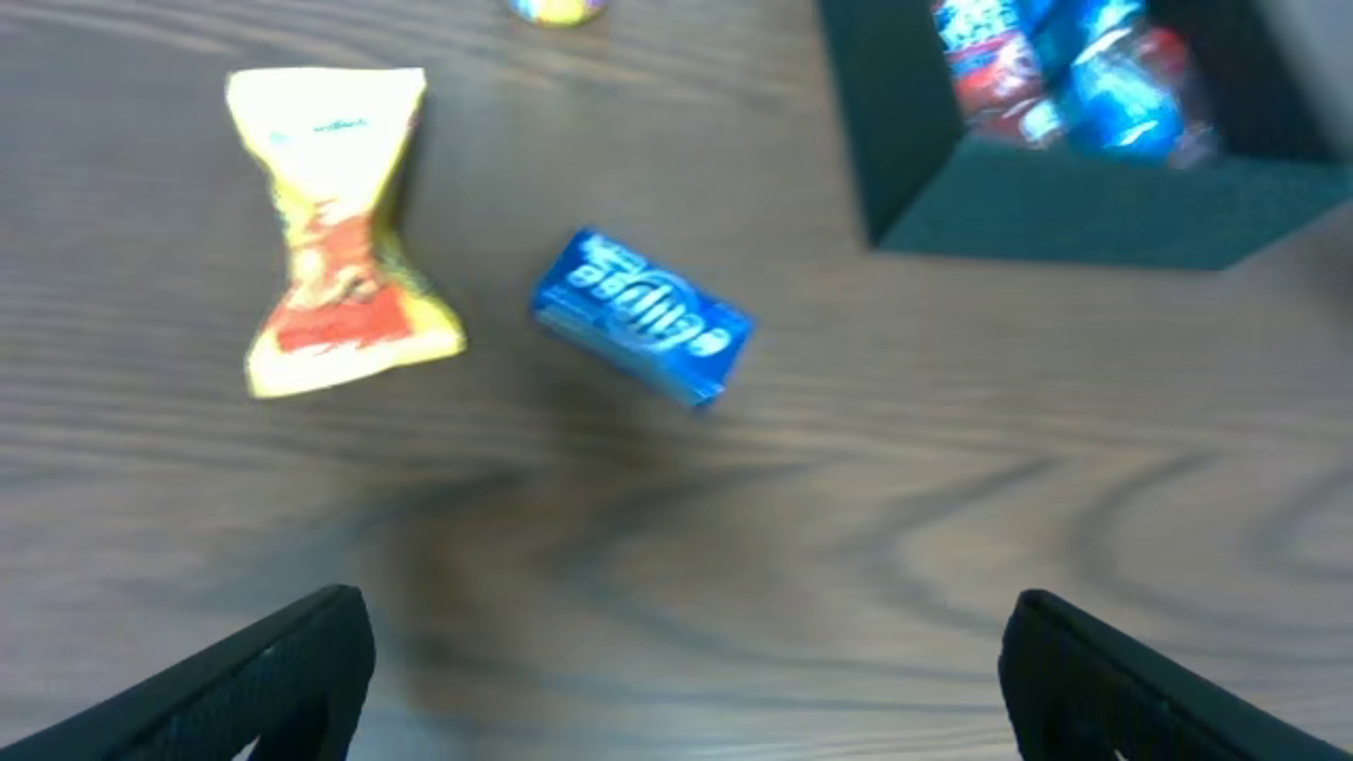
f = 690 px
Not the pixel distance, the real one: how far is the yellow-and-orange packet located at (360,324) from the blue Eclipse gum box located at (614,303)? I need it in inches.
3.4 in
Estimate the blue Eclipse gum box's real width, not how big it looks in the image. I need it in inches.
1.6 in
Measure the blue Eclipse gum box for me, longest side. I need it in inches.
3.0 in
